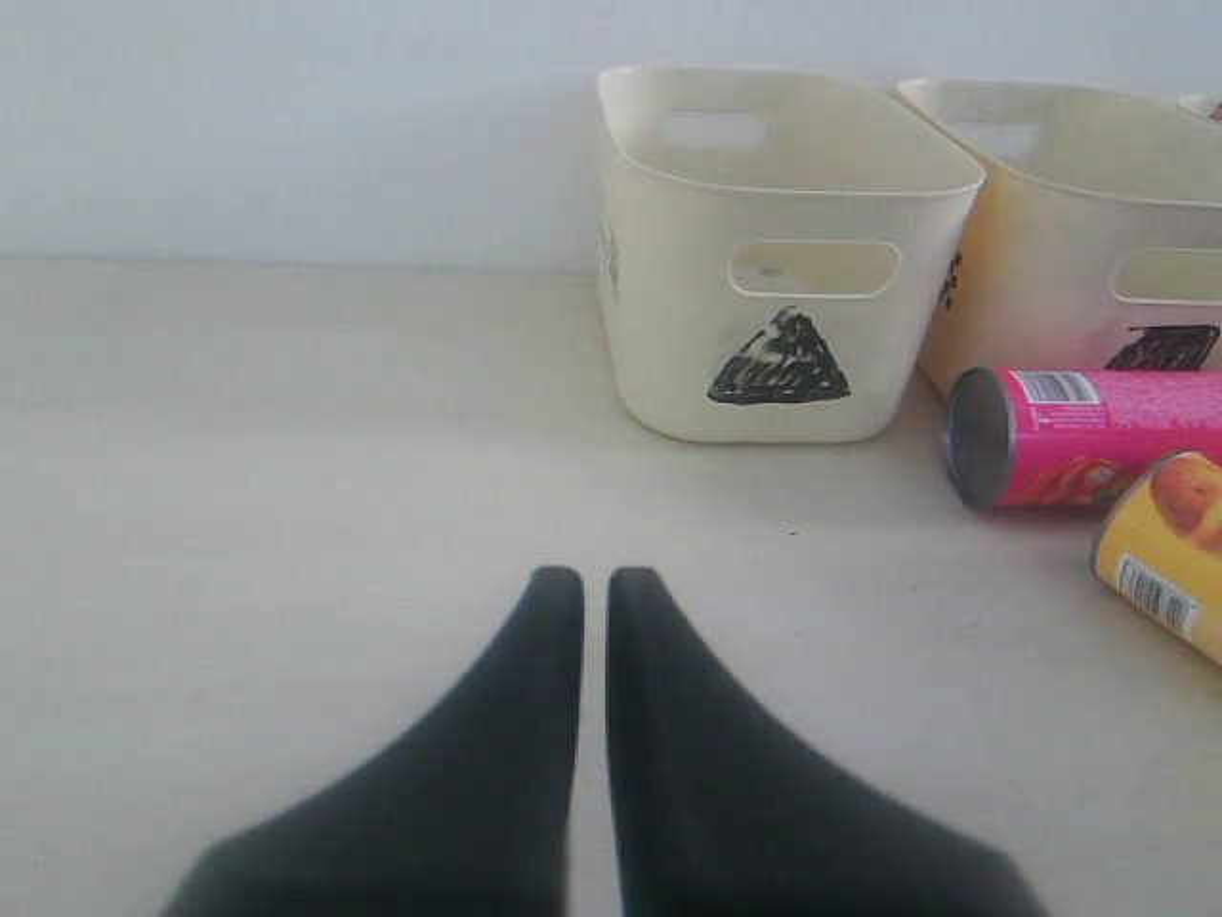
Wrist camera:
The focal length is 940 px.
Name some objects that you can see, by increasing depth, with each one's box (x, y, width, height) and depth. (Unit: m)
yellow can: [1092, 453, 130, 212]; 0.385 m
pink can: [943, 369, 279, 139]; 0.427 m
white plastic bin: [899, 80, 323, 314]; 0.449 m
white plastic bin: [598, 69, 385, 372]; 0.558 m

